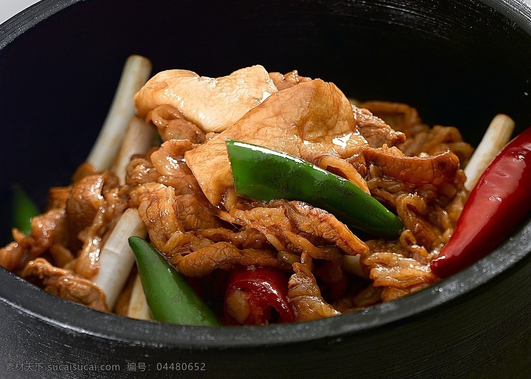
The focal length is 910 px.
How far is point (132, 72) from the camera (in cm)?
39.9
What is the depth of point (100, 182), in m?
0.352
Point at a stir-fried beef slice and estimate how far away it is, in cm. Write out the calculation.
Location: (277, 130)
Edges: (193, 172), (346, 98)
Apparent size = √((346 - 193)² + (172 - 98)²) = 170 px
Real size ≈ 5.8 cm
Depth = focal length × real size / apparent size = 910 × 5.8 / 170 = 31.0 cm
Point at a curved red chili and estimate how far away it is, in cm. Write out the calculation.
Location: (257, 297)
Edges: (225, 297), (286, 297)
Apparent size = 286 - 225 = 61 px
Real size ≈ 1.9 cm
Depth = focal length × real size / apparent size = 910 × 1.9 / 61 = 28.3 cm
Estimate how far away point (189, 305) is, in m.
0.292
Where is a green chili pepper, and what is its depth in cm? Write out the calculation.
Location: (307, 187)
Edges: (228, 155), (402, 227)
Apparent size = √((402 - 228)² + (227 - 155)²) = 188 px
Real size ≈ 5.9 cm
Depth = focal length × real size / apparent size = 910 × 5.9 / 188 = 28.6 cm
